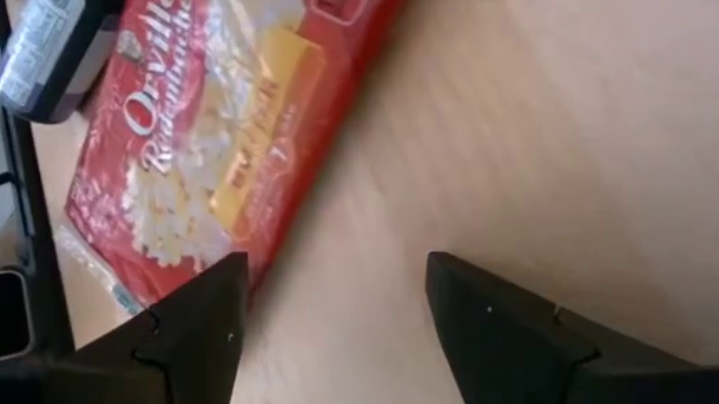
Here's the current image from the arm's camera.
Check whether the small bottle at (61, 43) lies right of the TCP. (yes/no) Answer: No
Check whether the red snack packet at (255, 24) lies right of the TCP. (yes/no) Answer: No
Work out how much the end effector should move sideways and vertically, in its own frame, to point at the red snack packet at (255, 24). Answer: Left by 23 millimetres, then up by 56 millimetres
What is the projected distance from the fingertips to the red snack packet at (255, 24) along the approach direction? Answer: 38 millimetres
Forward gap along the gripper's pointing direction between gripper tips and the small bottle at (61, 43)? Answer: 88 millimetres
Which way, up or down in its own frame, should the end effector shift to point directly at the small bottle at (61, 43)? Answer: Up
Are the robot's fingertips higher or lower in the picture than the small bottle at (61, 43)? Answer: Lower
